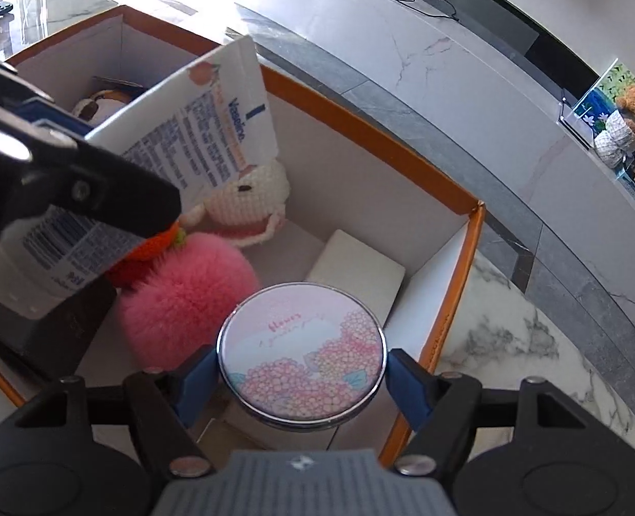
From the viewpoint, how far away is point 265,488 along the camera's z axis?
0.160 feet

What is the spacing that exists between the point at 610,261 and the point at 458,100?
0.773m

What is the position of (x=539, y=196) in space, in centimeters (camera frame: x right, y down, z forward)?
(75.0, -21.0, 113.5)

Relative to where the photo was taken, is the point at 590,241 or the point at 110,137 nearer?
the point at 110,137

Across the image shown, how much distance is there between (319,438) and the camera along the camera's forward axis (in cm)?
19.3

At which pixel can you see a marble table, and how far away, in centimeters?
(500,328), 32.1 centimeters

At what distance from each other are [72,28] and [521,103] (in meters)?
1.170

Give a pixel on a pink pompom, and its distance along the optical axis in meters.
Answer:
(187, 293), 0.169 meters

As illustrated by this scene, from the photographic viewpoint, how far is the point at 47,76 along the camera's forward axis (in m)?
0.196

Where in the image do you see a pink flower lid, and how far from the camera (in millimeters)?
[300,347], 139 millimeters

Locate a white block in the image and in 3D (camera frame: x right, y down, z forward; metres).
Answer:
(356,270), at (0.026, 0.009, 0.258)

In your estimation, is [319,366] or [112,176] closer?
[112,176]

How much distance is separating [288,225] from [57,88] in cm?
20.8

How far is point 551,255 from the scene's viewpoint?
109.9cm

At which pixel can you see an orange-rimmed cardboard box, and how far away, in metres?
[463, 211], 0.214 metres

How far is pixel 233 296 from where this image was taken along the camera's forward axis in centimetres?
17.9

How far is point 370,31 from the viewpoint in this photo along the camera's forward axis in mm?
1130

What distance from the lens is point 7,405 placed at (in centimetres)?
15.8

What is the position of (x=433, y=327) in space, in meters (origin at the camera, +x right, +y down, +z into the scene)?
(0.052, 0.031, 0.166)

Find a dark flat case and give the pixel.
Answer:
(48, 324)

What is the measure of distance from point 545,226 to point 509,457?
1.357 meters

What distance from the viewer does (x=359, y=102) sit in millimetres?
1157

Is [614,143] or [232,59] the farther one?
[614,143]
